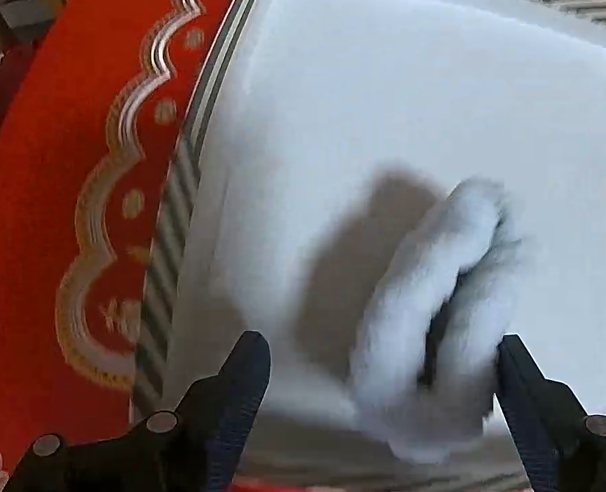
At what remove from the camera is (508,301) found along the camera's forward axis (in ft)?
0.34

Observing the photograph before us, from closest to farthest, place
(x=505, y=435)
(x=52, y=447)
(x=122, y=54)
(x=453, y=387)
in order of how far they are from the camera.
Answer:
1. (x=52, y=447)
2. (x=453, y=387)
3. (x=505, y=435)
4. (x=122, y=54)

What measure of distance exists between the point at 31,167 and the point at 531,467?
225 millimetres

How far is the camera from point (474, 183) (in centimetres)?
11.9

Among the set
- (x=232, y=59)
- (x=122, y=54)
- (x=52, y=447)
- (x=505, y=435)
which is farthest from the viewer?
(x=122, y=54)

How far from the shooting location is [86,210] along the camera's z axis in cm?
16.5

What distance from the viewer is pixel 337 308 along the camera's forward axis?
5.76 inches

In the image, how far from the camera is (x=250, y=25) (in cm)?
16.6

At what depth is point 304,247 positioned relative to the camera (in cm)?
15.3

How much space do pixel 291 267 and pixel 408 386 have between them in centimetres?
6.6

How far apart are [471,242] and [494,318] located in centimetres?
2.2

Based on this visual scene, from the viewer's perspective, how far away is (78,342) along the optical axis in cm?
14.9

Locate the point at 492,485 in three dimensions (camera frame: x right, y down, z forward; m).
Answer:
(0.053, 0.072, 0.100)

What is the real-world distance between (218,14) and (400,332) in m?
0.18

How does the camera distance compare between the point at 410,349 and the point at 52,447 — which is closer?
the point at 52,447

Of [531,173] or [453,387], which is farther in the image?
[531,173]

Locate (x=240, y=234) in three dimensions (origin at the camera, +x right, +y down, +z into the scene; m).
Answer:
(-0.023, -0.004, 0.155)

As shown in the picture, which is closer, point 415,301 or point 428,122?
point 415,301

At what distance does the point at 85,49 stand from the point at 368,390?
22.1 cm

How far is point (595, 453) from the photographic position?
0.189 ft

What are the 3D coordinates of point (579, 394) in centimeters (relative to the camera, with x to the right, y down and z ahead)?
(10.5, 6.0, 13.1)

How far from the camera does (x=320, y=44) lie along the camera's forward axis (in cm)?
18.1

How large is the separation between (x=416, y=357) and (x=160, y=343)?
0.07m
